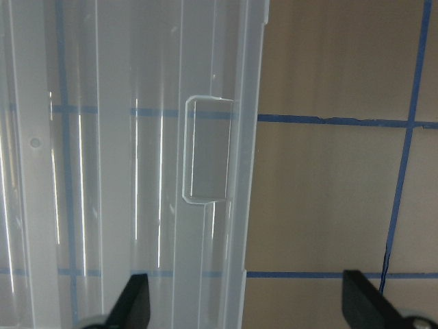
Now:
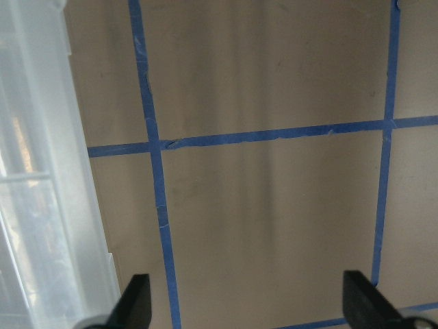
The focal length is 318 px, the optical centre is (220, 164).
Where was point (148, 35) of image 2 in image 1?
[67, 31]
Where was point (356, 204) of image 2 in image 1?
[219, 177]
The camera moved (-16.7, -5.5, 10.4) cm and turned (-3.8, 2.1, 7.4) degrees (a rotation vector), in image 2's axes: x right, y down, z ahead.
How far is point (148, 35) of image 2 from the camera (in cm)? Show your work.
In image 1: (67, 31)
Lens distortion: small
Corrected for the turn = (67, 31) rotated by (3.8, -2.1, -7.4) degrees = (29, 26)
Disparity in x = 29 - 148 = -119 px
Pixels from centre = 29 - 220 = -191 px
Depth = (focal length * move right - pixels from centre * move ahead) / disparity = (318 * (-16.7) - (-191) * 10.4) / (-119) = (-5310.6 - (-1986.4)) / (-119) = -3324.2 / (-119) = 27.9 cm
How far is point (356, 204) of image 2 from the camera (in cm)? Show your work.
In image 1: (219, 177)
Lens distortion: small
Corrected for the turn = (219, 177) rotated by (3.8, -2.1, -7.4) degrees = (208, 157)
Disparity in x = 208 - 356 = -148 px
Pixels from centre = 208 - 220 = -12 px
Depth = (focal length * move right - pixels from centre * move ahead) / disparity = (318 * (-16.7) - (-12) * 10.4) / (-148) = (-5310.6 - (-124.8)) / (-148) = -5185.8 / (-148) = 35.0 cm
